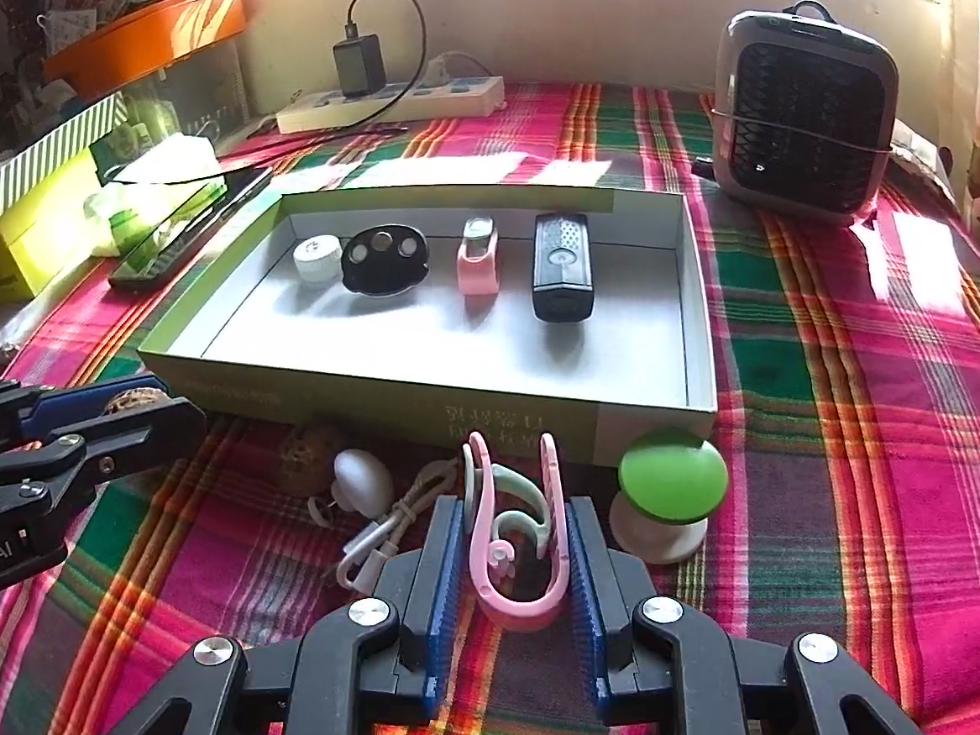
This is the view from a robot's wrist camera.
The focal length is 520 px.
Query: Which is at a greater distance from the camera, the pink clip at (522, 616) or the black remote at (564, 294)?
Result: the black remote
Query: Would the black remote at (564, 294) make it through a 0.01 metres-wide passage? (yes/no)
Result: no
